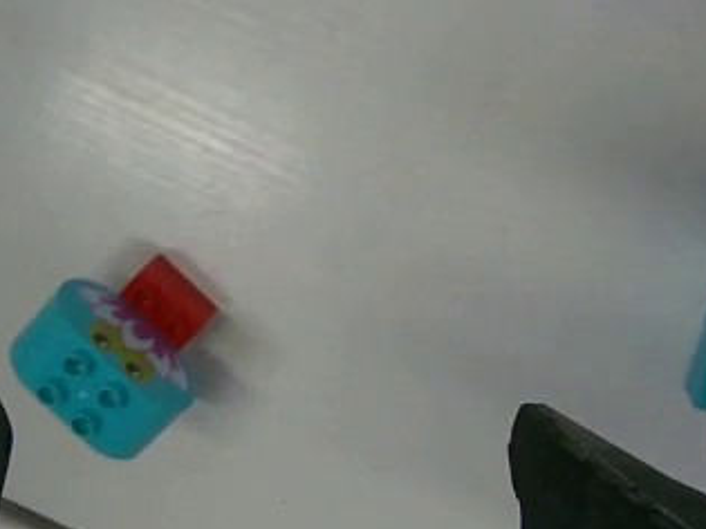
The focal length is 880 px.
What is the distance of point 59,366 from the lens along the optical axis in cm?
29.2

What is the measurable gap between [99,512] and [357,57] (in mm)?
227

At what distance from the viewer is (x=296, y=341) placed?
0.34 m

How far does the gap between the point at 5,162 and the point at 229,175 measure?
9.1 cm

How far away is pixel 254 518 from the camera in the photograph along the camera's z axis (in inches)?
14.56

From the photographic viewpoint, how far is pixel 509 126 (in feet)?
1.00

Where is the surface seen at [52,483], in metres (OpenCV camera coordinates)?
(-0.135, 0.098, 0.381)

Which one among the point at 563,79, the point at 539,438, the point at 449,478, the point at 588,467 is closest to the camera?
the point at 588,467

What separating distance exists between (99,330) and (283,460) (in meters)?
0.10

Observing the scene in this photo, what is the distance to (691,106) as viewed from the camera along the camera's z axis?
29.6cm

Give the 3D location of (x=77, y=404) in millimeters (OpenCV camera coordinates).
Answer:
(-96, 49, 298)

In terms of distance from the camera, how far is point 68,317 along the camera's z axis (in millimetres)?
295

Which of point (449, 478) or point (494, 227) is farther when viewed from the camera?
point (449, 478)

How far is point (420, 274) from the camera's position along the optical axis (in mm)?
327

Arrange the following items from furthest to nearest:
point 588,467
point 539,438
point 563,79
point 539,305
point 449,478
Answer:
point 449,478
point 539,305
point 563,79
point 539,438
point 588,467

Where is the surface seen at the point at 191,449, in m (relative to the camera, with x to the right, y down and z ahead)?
(-0.068, 0.078, 0.364)

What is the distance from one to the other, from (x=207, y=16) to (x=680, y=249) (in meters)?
0.18

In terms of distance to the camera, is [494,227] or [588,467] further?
[494,227]

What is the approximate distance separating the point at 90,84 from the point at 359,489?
0.19 meters

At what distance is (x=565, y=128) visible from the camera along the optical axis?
30.4 centimetres

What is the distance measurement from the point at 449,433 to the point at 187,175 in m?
0.14

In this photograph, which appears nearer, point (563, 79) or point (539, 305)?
point (563, 79)

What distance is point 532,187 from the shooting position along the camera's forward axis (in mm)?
311
